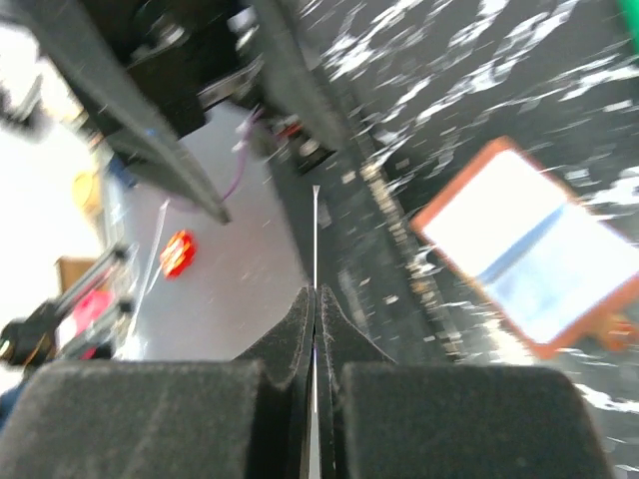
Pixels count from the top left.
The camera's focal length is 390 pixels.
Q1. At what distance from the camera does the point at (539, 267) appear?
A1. Around 30.4 cm.

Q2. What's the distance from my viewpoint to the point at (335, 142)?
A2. Around 20.4 cm.

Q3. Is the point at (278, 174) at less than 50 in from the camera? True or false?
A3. True.

